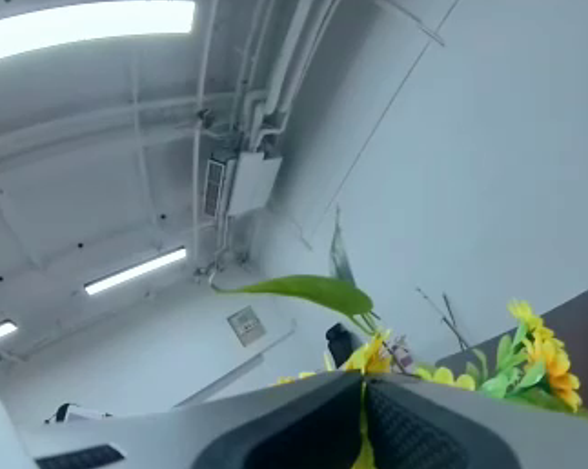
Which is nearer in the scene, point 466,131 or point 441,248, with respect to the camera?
point 466,131

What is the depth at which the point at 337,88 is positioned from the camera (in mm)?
2186

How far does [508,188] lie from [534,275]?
612 mm

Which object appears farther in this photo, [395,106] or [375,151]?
[375,151]

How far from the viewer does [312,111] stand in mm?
2544

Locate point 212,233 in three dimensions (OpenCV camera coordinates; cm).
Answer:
(-119.2, -1.2, 407.6)

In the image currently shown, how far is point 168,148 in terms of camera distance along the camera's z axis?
277.1 centimetres

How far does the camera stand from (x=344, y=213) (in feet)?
8.72

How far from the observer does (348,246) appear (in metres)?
2.77

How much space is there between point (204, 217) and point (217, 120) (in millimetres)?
1472

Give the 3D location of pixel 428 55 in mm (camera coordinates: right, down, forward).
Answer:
(816, -1183, 1447)

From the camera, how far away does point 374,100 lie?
193.5 centimetres

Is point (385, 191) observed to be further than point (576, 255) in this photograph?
Yes

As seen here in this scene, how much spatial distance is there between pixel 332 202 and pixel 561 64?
2202 mm

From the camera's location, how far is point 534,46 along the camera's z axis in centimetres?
91.8

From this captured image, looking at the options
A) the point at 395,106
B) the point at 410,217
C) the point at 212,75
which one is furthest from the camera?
the point at 212,75

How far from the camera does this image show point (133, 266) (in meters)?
2.97

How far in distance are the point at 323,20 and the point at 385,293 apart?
237.7 cm

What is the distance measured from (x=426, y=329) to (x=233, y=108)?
107.59 inches

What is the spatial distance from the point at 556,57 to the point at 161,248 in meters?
4.21

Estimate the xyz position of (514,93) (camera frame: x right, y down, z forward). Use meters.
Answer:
(1.179, -0.809, 1.108)

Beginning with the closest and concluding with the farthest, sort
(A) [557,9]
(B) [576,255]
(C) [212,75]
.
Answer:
(A) [557,9]
(B) [576,255]
(C) [212,75]

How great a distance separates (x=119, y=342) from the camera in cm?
373.6
